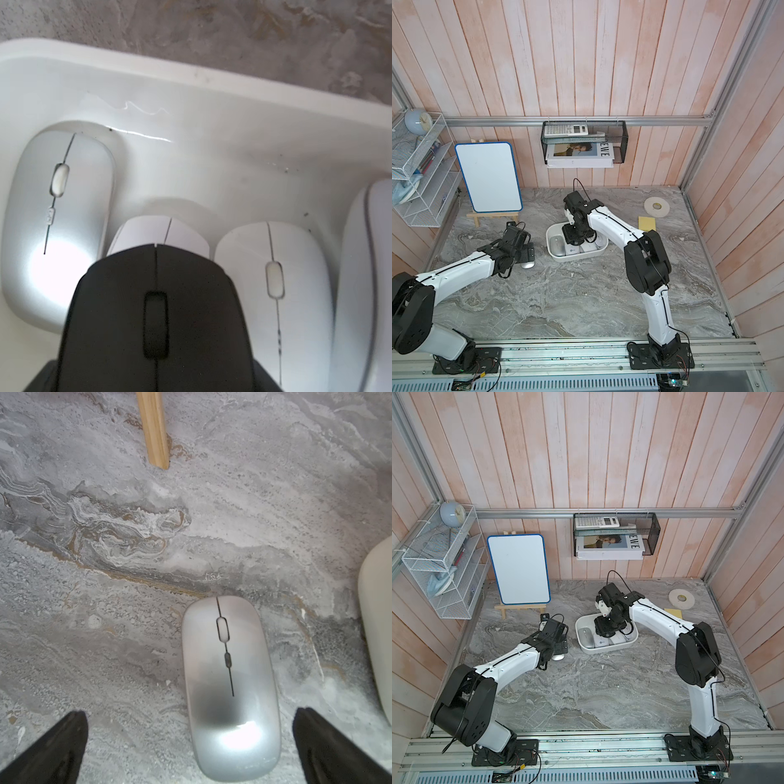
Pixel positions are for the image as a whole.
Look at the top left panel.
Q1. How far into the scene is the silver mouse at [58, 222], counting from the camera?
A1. It's about 14.9cm away.

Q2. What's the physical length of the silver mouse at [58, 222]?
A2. I'd guess 10.9cm.

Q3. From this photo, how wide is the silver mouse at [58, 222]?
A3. roughly 5.8cm

